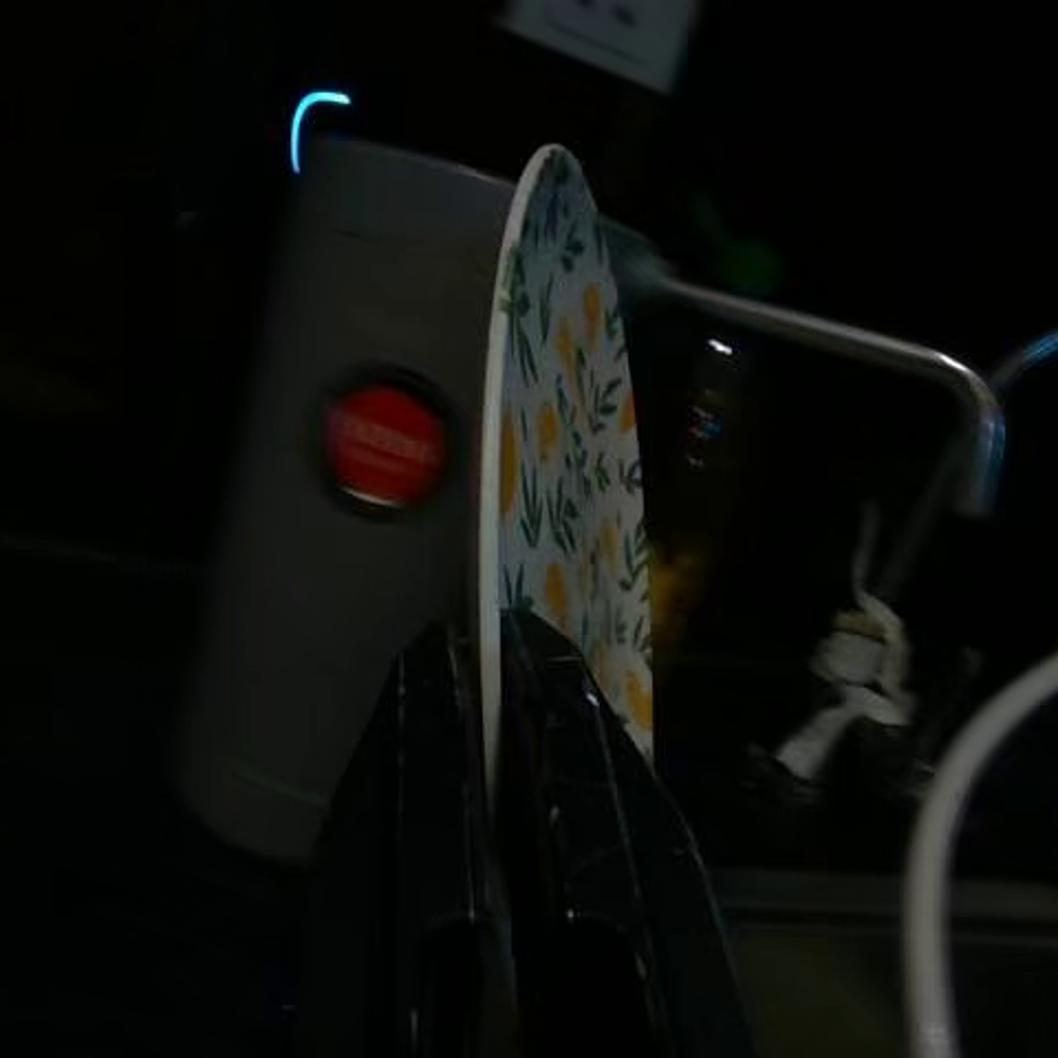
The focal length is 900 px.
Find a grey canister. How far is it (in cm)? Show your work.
Location: (342, 488)
Endpoints: (278, 859), (431, 159)
Apparent span = √((431 − 278)² + (859 − 159)²) = 717 px
Real span ≈ 22.9 cm
Distance = focal length × real span ÷ apparent span = 900 × 22.9 ÷ 717 = 28.7 cm
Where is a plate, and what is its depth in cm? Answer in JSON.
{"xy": [571, 441], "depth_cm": 19.2}
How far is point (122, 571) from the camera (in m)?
0.386
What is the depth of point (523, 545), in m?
0.155
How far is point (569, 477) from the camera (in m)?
0.191
